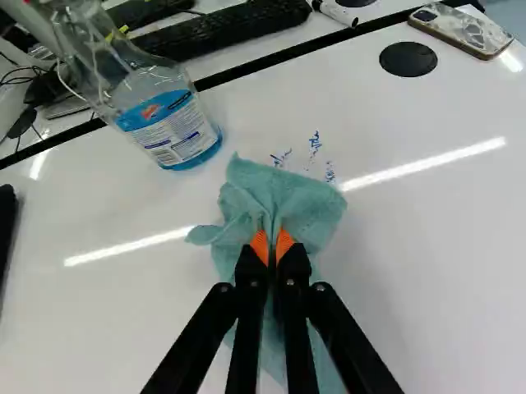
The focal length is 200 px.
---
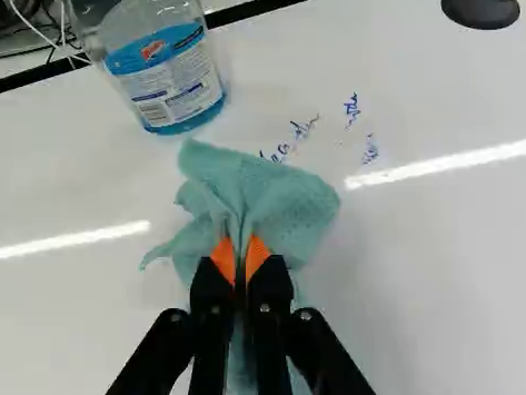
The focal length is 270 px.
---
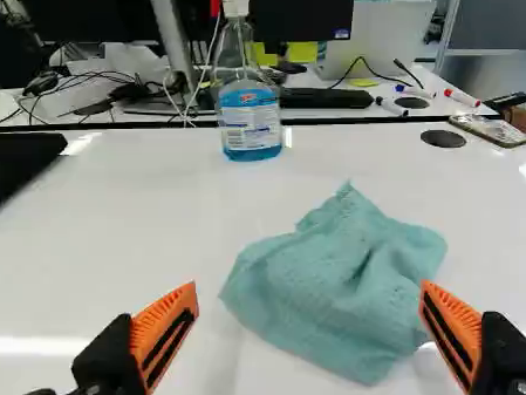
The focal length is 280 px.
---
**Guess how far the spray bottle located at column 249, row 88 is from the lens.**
The spray bottle located at column 249, row 88 is at a depth of 471 mm.

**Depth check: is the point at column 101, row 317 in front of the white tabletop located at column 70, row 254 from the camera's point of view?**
yes

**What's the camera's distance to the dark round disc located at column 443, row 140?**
Relative to the camera, the dark round disc located at column 443, row 140 sits at a depth of 547 mm.

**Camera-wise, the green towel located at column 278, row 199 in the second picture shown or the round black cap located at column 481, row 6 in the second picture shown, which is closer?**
Of the green towel located at column 278, row 199 in the second picture shown and the round black cap located at column 481, row 6 in the second picture shown, the camera is closer to the green towel.

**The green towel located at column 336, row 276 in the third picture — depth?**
The camera sees the green towel located at column 336, row 276 in the third picture at a depth of 230 mm.

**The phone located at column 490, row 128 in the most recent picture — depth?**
Relative to the camera, the phone located at column 490, row 128 in the most recent picture sits at a depth of 556 mm.

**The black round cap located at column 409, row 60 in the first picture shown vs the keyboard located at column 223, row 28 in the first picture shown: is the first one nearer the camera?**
yes

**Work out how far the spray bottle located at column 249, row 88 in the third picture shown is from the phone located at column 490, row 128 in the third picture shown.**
The real-world distance between the spray bottle located at column 249, row 88 in the third picture shown and the phone located at column 490, row 128 in the third picture shown is approximately 518 mm.

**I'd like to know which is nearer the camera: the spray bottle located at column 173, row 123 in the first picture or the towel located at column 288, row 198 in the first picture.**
Between the spray bottle located at column 173, row 123 in the first picture and the towel located at column 288, row 198 in the first picture, the lens is nearest to the towel.

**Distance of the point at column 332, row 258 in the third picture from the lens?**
Relative to the camera, the point at column 332, row 258 in the third picture sits at a depth of 245 mm.

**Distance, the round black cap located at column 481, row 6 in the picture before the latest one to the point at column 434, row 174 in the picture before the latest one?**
The straight-line distance between the round black cap located at column 481, row 6 in the picture before the latest one and the point at column 434, row 174 in the picture before the latest one is 253 mm.

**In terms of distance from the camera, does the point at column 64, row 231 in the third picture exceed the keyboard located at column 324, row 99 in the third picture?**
no

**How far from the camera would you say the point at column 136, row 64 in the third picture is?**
The depth of the point at column 136, row 64 in the third picture is 769 mm.

